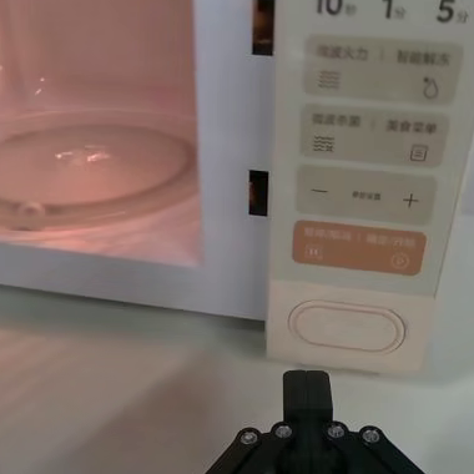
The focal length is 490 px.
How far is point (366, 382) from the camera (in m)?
0.268
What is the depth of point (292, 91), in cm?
19.6
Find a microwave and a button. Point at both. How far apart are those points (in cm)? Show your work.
Microwave: pixel (202, 111), depth: about 20.7 cm
Button: pixel (344, 326), depth: about 24.4 cm
Gap across the image: about 11.8 cm
Depth gap = 24.4 - 20.7 = 3.7 cm
Straight-line distance = sqrt(gap across the image^2 + depth gap^2) = sqrt(11.8^2 + 3.7^2) = 12.4 cm
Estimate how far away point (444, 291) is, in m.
0.346
